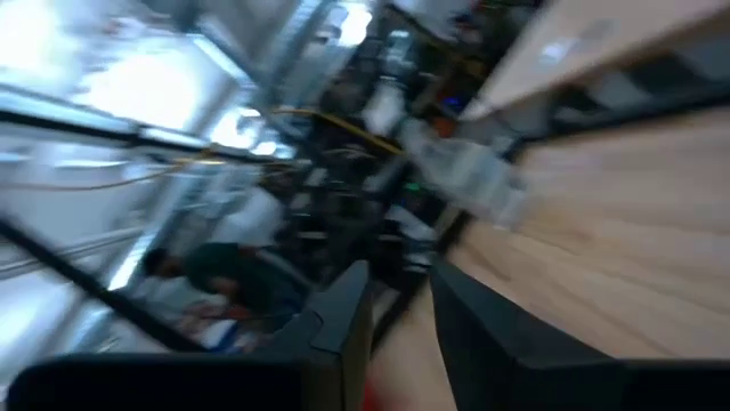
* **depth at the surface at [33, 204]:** 2.977 meters
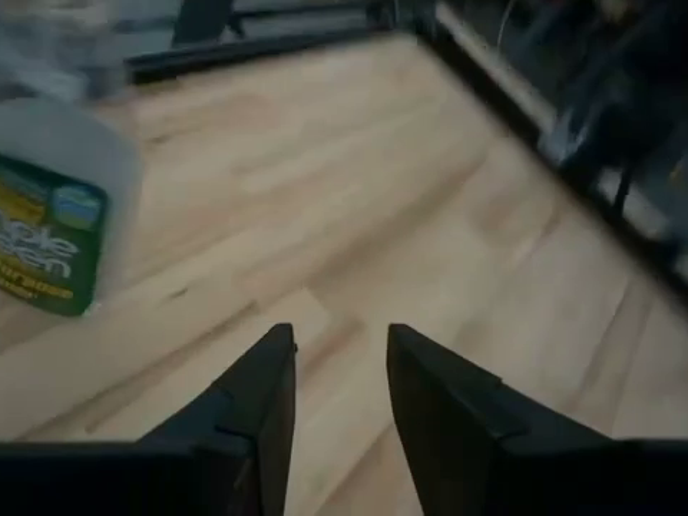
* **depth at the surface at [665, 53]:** 0.645 meters
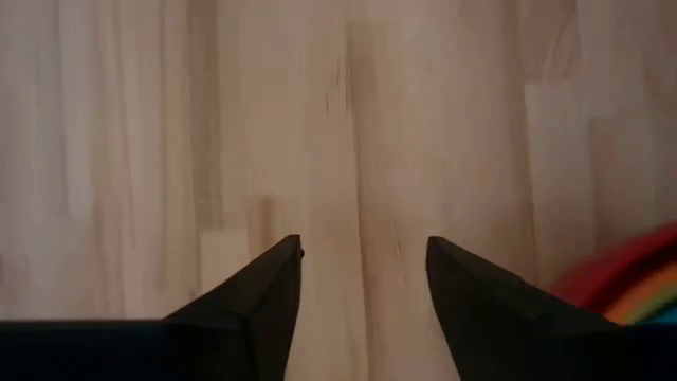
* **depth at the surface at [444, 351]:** 0.271 meters
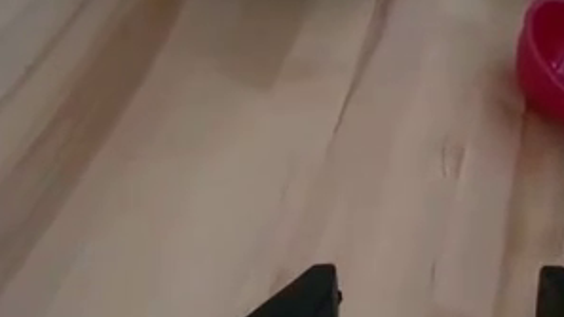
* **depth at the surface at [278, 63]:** 0.417 meters
